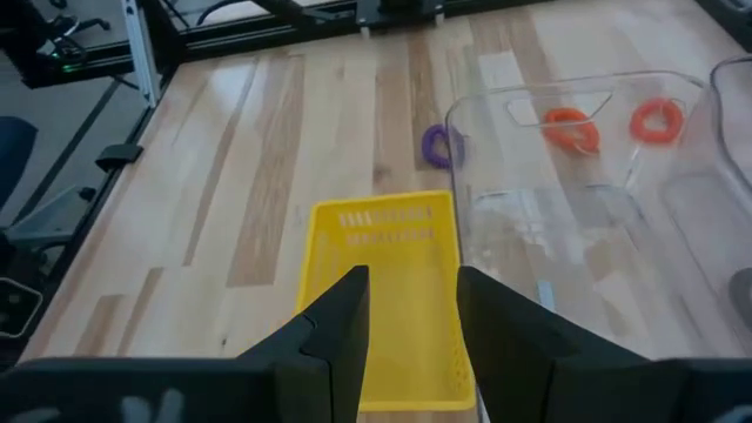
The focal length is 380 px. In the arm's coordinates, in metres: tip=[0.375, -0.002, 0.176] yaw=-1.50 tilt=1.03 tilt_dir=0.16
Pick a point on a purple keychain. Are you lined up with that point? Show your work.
Purple keychain: at (435, 135)
Spot straight below the gripper: (435, 410)
Offset right in the picture ≈ 0.023 m
Offset up in the picture ≈ 0.264 m
Picture right, in the arm's axes = (cos(yaw), sin(yaw)) = (cos(-1.50), sin(-1.50)) = (0.071, -0.997)
Picture up, in the arm's axes = (-sin(yaw), cos(yaw)) = (0.997, 0.071)
Move = offset right * picture right + offset up * picture up = 0.023 * (0.071, -0.997) + 0.264 * (0.997, 0.071) = (0.265, -0.004) m
Goal = tip + move = (0.375, -0.002) + (0.265, -0.004) = (0.640, -0.006) m
Distance to move = sqrt(0.265^2 + (-0.004)^2) = 0.265 m
Lined up (within 0.02 m)? 0.265 >= 0.02, so no
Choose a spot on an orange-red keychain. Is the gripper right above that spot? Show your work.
Orange-red keychain: at (659, 105)
Spot straight below the gripper: (435, 410)
Offset right in the picture ≈ 0.246 m
Offset up in the picture ≈ 0.266 m
Picture right, in the arm's axes = (cos(yaw), sin(yaw)) = (cos(-1.50), sin(-1.50)) = (0.071, -0.997)
Picture up, in the arm's axes = (-sin(yaw), cos(yaw)) = (0.997, 0.071)
Move = offset right * picture right + offset up * picture up = 0.246 * (0.071, -0.997) + 0.266 * (0.997, 0.071) = (0.283, -0.226) m
Goal = tip + move = (0.375, -0.002) + (0.283, -0.226) = (0.658, -0.228) m
Distance to move = sqrt(0.283^2 + (-0.226)^2) = 0.362 m
Lined up (within 0.02 m)? 0.362 >= 0.02, so no
